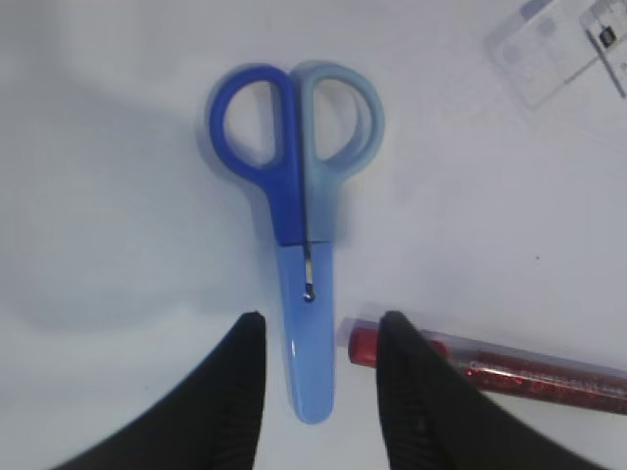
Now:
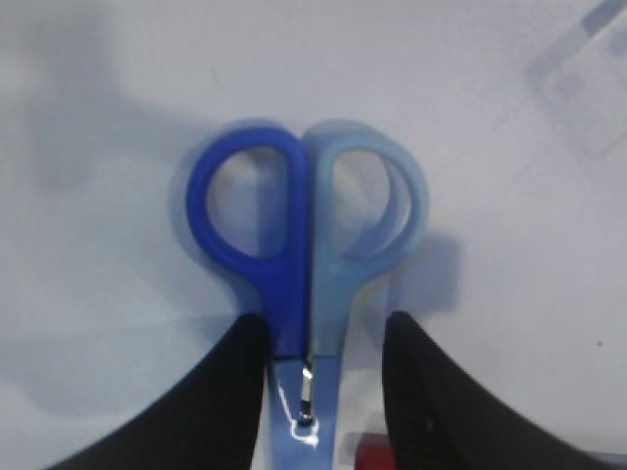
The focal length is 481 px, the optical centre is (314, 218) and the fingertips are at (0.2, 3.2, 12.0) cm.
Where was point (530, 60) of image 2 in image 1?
[484, 34]
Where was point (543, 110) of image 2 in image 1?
[493, 71]
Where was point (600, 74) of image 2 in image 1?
[534, 48]
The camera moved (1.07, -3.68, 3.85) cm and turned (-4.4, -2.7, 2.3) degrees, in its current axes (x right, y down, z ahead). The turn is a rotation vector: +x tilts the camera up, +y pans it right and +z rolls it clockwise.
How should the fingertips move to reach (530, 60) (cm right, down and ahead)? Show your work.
In image 1: (484, 34)
Lens distortion: small
Without the rotation = (484, 34) rotated by (4.4, 2.7, -2.3) degrees = (508, -21)
Disparity in y = -21 − 60 = -81 px
Pixels from centre = -21 − 218 = -239 px
Depth = (focal length × move down − pixels from centre × move ahead) ÷ disparity = (481 × (-3.68) − (-239) × 3.85) ÷ (-81) = (-1770.08 − (-920.15)) ÷ (-81) = -849.93 ÷ (-81) = 10.5 cm
Right of the camera = (x − centre x) × depth ÷ focal length = (530 − 314) × 10.5 ÷ 481 = 4.7 cm
Down from the camera = (y − centre y) × depth ÷ focal length = (60 − 218) × 10.5 ÷ 481 = -3.4 cm
Offset = (right, down, depth) − fingertips = (4.7, -3.4, 10.5) − (0.2, 3.2, 12.0) = (4.5, -6.6, -1.5) cm
Would closing now pinch that exact spot? no
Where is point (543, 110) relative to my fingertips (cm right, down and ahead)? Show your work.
In image 1: (493, 71)
Lens distortion: small
Without the rotation = (493, 71) rotated by (4.4, 2.7, -2.3) degrees = (518, 18)
Disparity in y = 18 − 110 = -92 px
Pixels from centre = 18 − 218 = -200 px
Depth = (focal length × move down − pixels from centre × move ahead) ÷ disparity = (481 × (-3.68) − (-200) × 3.85) ÷ (-92) = (-1770.08 − (-770)) ÷ (-92) = -1000.08 ÷ (-92) = 10.9 cm
Right of the camera = (x − centre x) × depth ÷ focal length = (543 − 314) × 10.9 ÷ 481 = 5.2 cm
Down from the camera = (y − centre y) × depth ÷ focal length = (110 − 218) × 10.9 ÷ 481 = -2.4 cm
Offset = (right, down, depth) − fingertips = (5.2, -2.4, 10.9) − (0.2, 3.2, 12.0) = (5.0, -5.6, -1.1) cm
Would closing now pinch that exact spot? no
